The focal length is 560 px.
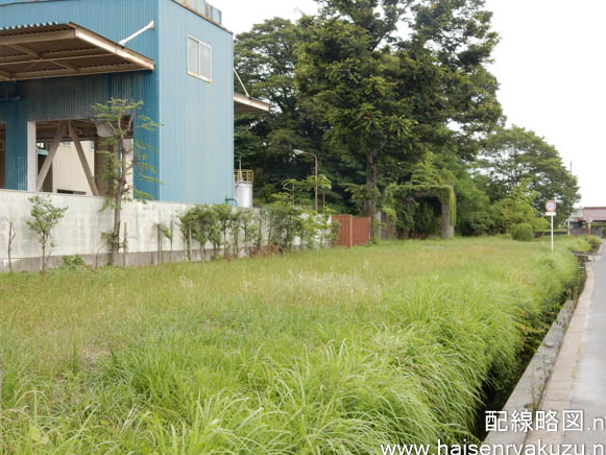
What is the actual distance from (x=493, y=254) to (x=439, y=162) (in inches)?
1293

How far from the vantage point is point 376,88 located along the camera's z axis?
1076 inches

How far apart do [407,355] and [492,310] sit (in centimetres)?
229

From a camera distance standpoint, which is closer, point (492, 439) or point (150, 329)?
point (492, 439)

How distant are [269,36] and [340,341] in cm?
4233

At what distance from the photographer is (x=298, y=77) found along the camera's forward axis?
31.1m

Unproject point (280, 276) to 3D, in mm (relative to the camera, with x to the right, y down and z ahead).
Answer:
(-445, 943, 10806)

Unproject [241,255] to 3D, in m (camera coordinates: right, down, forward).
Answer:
(-2.19, 0.98, 19.79)

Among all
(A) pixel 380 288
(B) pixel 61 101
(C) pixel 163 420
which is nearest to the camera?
(C) pixel 163 420

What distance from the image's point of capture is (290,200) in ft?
73.7

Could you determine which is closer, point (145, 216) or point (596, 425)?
point (596, 425)

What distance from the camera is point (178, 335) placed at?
486 centimetres

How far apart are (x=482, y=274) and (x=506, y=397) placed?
4.90 meters

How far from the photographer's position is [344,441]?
3133 millimetres

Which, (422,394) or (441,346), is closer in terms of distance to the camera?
(422,394)

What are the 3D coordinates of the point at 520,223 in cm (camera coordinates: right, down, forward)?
(1888, -31, 4800)

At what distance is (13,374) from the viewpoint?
377 cm

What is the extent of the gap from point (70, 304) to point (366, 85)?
22.8 metres

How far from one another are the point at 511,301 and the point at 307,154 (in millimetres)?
36054

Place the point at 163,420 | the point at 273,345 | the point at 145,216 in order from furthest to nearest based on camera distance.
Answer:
the point at 145,216, the point at 273,345, the point at 163,420

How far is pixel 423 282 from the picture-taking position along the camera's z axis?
7.57 metres

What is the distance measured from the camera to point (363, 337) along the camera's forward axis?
4987mm

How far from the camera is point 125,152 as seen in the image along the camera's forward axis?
15.0 m
